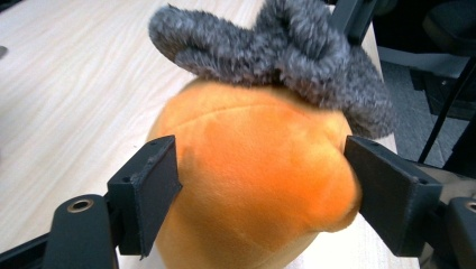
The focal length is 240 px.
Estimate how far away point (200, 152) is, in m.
0.090
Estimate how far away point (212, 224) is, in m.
0.088
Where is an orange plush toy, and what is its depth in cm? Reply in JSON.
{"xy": [258, 119], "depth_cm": 10.1}
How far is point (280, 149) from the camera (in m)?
0.096
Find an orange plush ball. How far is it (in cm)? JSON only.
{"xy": [269, 193], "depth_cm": 8.1}
